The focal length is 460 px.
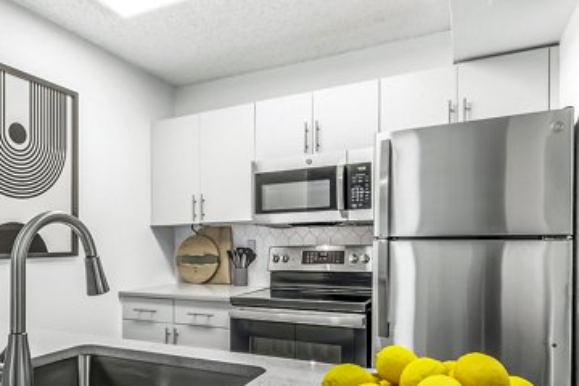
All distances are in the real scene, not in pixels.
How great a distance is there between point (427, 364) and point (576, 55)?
2.16 meters

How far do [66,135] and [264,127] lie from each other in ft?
4.23

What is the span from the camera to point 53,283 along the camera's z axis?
2.52 metres

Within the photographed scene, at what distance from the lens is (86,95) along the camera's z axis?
9.61ft

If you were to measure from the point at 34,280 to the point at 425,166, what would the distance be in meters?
2.14

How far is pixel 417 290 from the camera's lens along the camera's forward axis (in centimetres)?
220

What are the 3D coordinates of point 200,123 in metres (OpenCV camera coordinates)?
(-0.67, -0.51, 3.40)

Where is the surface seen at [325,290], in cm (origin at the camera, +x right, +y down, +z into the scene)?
(22, 64, 302)

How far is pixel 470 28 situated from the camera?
2.45 m

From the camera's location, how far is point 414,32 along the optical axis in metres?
3.18

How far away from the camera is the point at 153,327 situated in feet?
9.72

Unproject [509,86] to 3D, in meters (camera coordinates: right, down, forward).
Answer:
(1.15, -0.55, 2.72)

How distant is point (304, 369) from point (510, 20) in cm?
201

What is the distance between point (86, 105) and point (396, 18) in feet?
6.52

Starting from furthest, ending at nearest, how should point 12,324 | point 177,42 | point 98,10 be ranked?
point 177,42 → point 98,10 → point 12,324

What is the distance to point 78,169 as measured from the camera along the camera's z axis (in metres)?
2.76

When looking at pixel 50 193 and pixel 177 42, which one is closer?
pixel 50 193

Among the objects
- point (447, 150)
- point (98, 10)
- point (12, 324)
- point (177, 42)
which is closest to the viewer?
point (12, 324)

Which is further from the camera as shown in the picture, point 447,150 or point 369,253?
point 369,253

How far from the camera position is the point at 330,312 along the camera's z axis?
2.47 m

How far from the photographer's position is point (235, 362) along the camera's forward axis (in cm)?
117

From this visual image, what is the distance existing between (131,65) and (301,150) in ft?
4.74

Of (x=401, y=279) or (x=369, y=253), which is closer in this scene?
(x=401, y=279)
